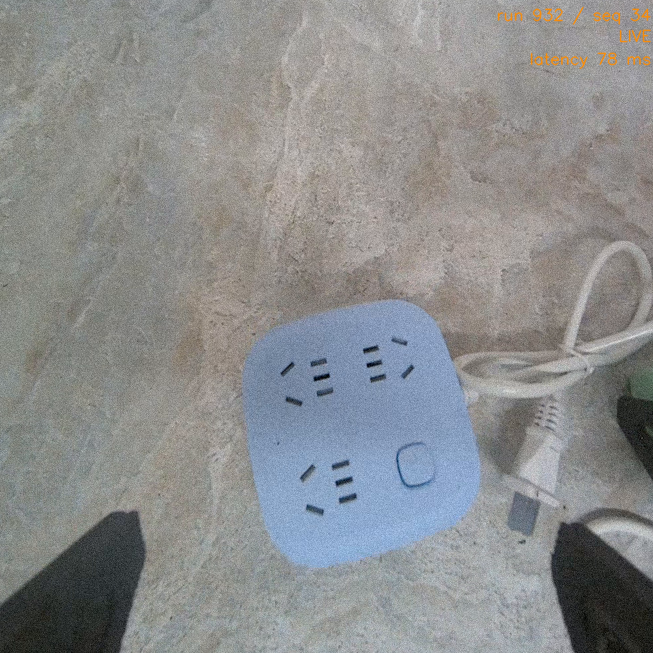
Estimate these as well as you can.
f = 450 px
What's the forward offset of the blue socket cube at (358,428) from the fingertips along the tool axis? Estimated 8.6 cm.
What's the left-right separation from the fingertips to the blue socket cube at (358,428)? That's 0.6 cm to the right.
